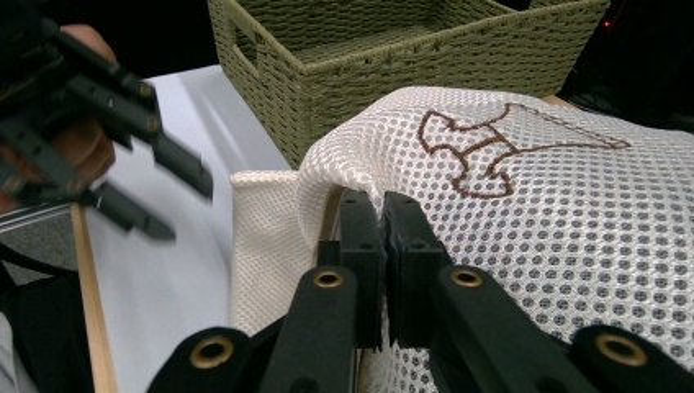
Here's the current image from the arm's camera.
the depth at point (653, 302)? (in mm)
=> Depth: 93 mm.
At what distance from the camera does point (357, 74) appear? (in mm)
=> Maybe 276 mm.
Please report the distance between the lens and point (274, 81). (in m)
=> Roughly 0.304 m from the viewpoint.
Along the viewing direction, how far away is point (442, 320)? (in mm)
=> Its depth is about 67 mm.
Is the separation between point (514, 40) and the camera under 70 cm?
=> yep
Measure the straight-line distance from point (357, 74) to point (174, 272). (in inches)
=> They're about 8.1 in apart.
